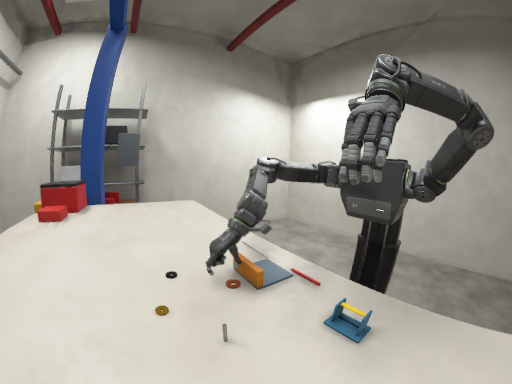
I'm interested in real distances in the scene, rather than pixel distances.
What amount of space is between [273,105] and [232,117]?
1.131 meters

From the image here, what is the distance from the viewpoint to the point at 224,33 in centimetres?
299.0

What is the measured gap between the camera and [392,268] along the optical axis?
71.6 centimetres

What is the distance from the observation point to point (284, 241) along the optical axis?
3131mm

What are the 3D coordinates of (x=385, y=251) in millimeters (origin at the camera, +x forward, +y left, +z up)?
(729, -600, -276)

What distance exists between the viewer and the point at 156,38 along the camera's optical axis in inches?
96.43

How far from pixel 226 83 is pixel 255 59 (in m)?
1.058

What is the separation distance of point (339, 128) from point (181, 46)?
3451 millimetres

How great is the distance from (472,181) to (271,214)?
159.74 inches

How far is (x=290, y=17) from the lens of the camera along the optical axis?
7.968 ft

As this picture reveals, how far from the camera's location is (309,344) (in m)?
0.291

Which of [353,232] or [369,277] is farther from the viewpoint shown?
[353,232]

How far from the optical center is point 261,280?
492mm

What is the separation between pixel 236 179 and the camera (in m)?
3.839

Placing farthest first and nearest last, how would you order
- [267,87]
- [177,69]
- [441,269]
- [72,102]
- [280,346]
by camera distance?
[267,87]
[177,69]
[72,102]
[441,269]
[280,346]

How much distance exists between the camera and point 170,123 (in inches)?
116.42

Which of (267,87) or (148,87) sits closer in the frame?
(148,87)

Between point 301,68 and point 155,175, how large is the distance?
4.064 metres

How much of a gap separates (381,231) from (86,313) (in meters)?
1.103

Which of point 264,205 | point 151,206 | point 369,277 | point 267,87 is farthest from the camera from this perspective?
point 267,87

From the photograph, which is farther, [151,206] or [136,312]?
[151,206]

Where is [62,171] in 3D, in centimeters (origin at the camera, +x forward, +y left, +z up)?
(164.3, 256.9, 27.2)

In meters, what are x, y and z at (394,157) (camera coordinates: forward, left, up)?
(2.533, -2.230, 0.555)
